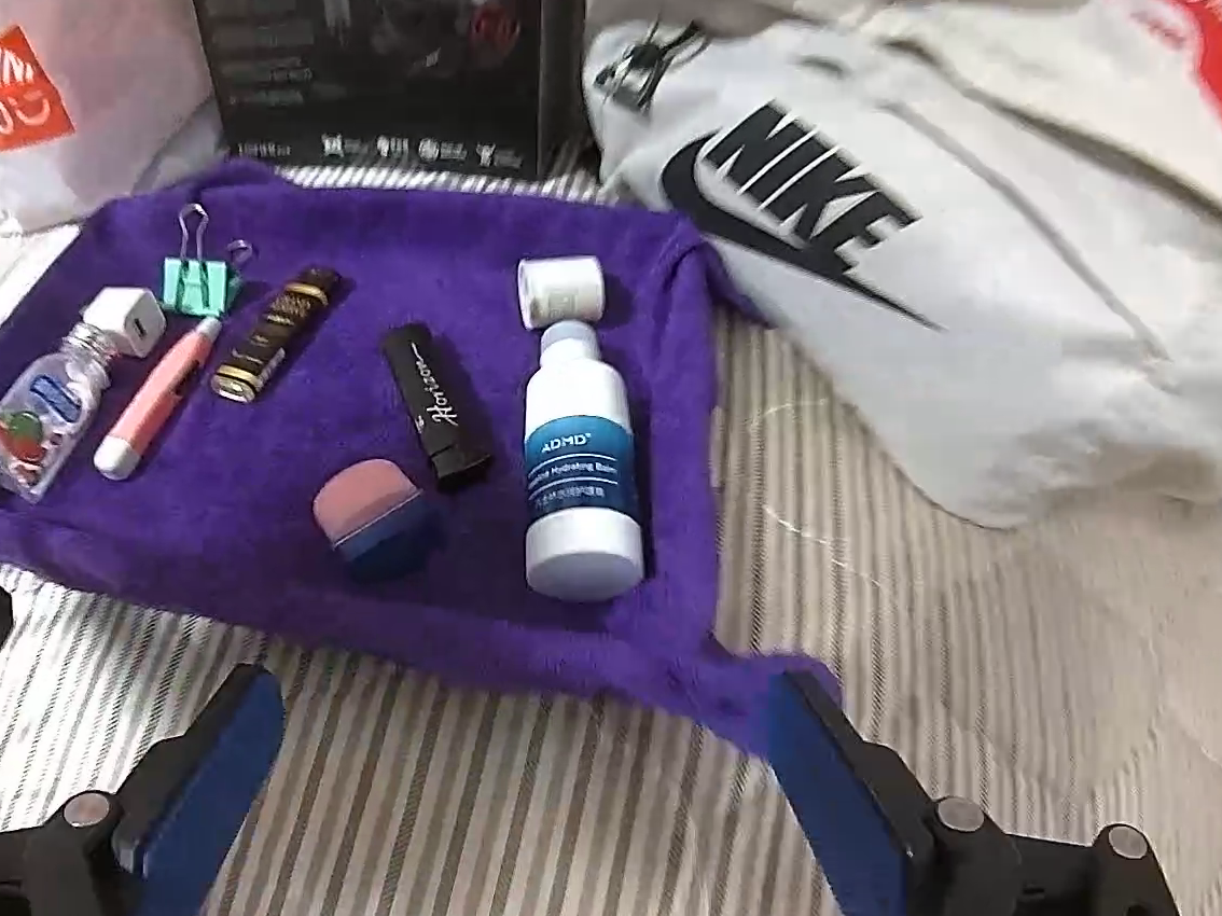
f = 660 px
Question: Would it be wrong to deny that the pink pen-shaped tube is to the right of the white-and-blue ADMD bottle near (579, 462), from the camera's perspective?
[1] no
[2] yes
Answer: [1]

Question: If a person described the pink-and-blue eraser as being to the left of the white-and-blue ADMD bottle near (579, 462) here, did they make an error?
[1] yes
[2] no
Answer: [2]

Question: In a horizontally mirrored copy of this shot, the pink-and-blue eraser sits on which side of the pink pen-shaped tube, right or left?
[1] right
[2] left
Answer: [2]

Question: If you cut the picture in two and binned the half without the part of the purple towel near (252, 515), which half, right or left, did you bin?
[1] left
[2] right
Answer: [2]

